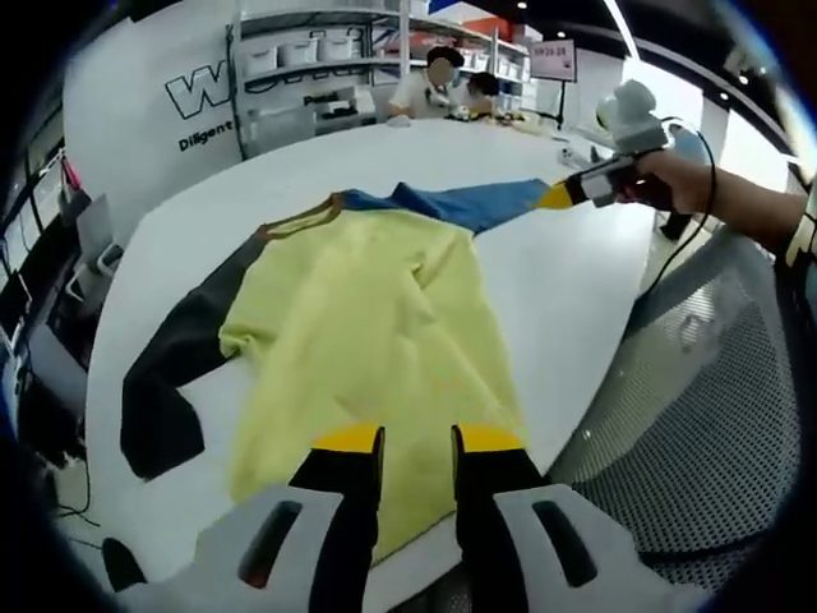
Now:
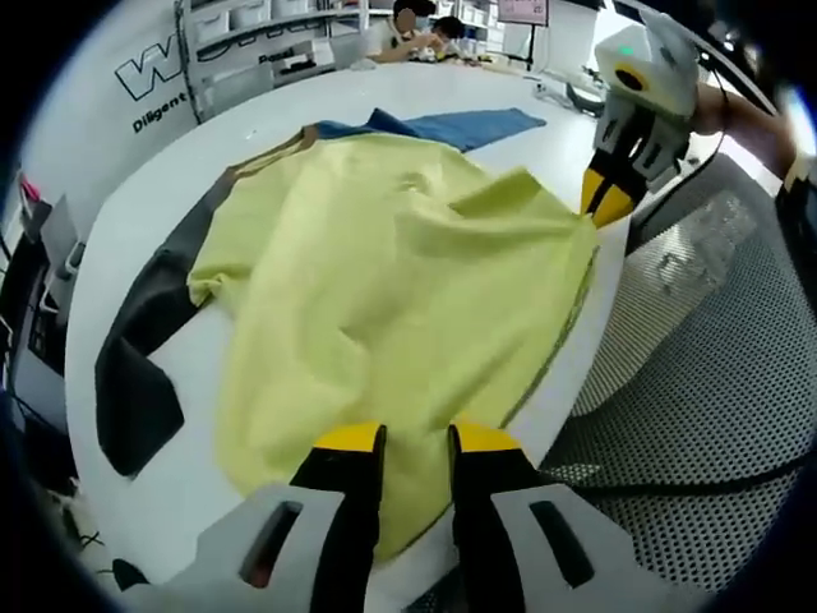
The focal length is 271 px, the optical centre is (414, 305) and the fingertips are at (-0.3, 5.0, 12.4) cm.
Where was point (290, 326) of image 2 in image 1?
[301, 395]
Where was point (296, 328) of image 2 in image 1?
[306, 398]
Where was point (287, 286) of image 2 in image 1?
[302, 361]
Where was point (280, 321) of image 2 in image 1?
[293, 389]
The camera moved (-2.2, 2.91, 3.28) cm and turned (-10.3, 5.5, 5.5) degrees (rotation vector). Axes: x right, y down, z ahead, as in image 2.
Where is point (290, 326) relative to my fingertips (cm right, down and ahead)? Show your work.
Same point in image 1: (301, 395)
Lens distortion: too large to triangulate
Depth ≈ 14.0 cm
Right of the camera ≈ -6.9 cm
Down from the camera ≈ 1.1 cm
From the fingertips = (right, down, depth) - fingertips = (-6.9, 1.1, 14.0) - (-0.3, 5.0, 12.4) = (-6.6, -3.9, 1.6) cm
If I closed now, would that point be between the fingertips? no
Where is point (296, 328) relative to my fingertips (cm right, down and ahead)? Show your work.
Same point in image 1: (306, 398)
Lens distortion: too large to triangulate
Depth ≈ 14.0 cm
Right of the camera ≈ -6.5 cm
Down from the camera ≈ 1.3 cm
From the fingertips = (right, down, depth) - fingertips = (-6.5, 1.3, 14.0) - (-0.3, 5.0, 12.4) = (-6.2, -3.7, 1.6) cm
If I closed now, would that point be between the fingertips? no
